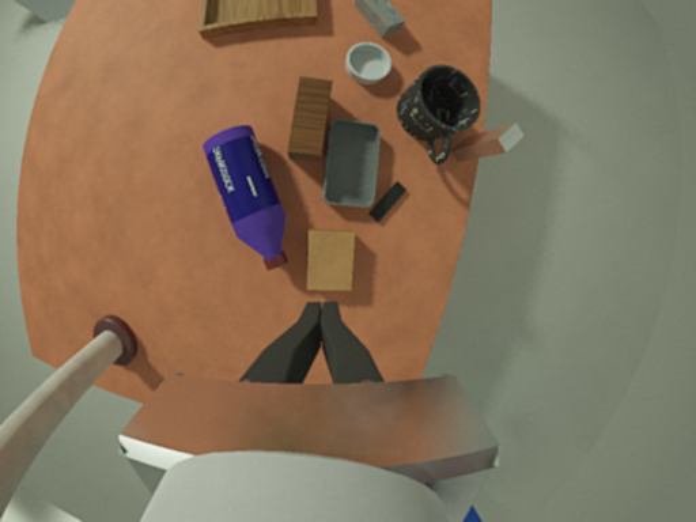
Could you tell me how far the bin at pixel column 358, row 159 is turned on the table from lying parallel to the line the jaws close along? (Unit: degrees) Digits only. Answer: 84
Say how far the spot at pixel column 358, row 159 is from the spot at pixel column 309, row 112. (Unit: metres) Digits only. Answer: 0.100
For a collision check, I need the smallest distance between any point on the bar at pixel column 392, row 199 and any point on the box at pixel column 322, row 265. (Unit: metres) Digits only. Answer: 0.033
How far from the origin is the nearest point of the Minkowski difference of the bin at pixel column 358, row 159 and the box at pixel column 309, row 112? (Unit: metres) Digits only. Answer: 0.007
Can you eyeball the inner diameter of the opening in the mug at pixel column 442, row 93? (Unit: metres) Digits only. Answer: 0.081
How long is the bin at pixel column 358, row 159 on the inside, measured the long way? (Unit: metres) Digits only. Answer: 0.109
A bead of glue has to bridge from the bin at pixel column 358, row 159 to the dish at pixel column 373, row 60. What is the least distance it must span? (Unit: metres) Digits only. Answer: 0.065
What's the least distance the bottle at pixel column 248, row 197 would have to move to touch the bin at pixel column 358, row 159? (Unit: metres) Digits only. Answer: 0.053
